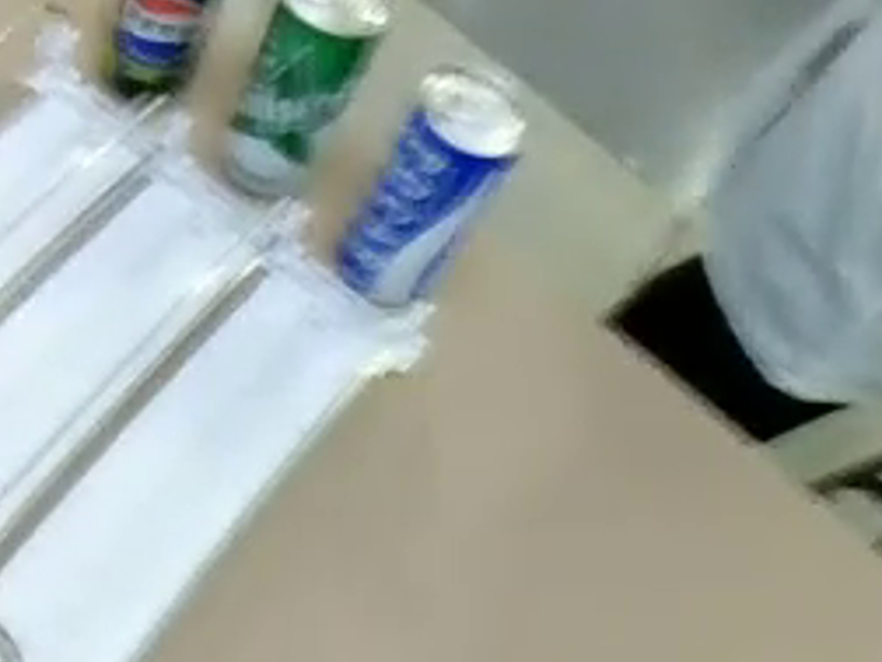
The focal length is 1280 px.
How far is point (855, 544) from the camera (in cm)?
71.0
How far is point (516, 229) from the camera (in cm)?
180.7
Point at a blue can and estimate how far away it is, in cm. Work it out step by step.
Position in the image: (453, 159)
Opposite edges: (391, 168), (478, 212)
Apparent size = sqrt((478 - 391)^2 + (212 - 168)^2) = 97 px
Physical size ≈ 4.4 cm
Depth = focal length * physical size / apparent size = 1280 * 4.4 / 97 = 58.1 cm
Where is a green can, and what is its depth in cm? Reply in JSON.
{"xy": [330, 19], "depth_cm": 51.9}
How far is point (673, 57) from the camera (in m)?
2.10
